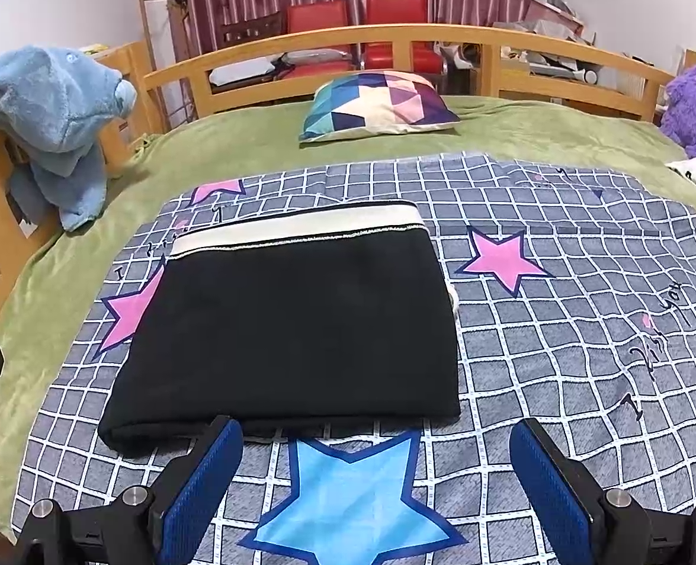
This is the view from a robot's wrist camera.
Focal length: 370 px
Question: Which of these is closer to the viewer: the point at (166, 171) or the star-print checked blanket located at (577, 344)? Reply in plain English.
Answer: That's the star-print checked blanket located at (577, 344).

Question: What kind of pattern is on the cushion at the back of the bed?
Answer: It has a patchwork of geometric shapes in different colours.

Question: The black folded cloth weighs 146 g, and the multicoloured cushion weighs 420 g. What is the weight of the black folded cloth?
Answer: 146 g

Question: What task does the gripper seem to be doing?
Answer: Folding a black garment or cloth

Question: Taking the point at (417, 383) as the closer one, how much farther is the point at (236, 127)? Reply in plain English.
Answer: That's about 684mm.

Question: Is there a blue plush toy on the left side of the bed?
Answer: Yes, a light blue plush toy is on the left side.

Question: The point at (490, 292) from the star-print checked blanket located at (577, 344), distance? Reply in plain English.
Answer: About 116mm apart.

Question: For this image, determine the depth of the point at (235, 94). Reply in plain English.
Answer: It's roughly 1045mm from the lens.

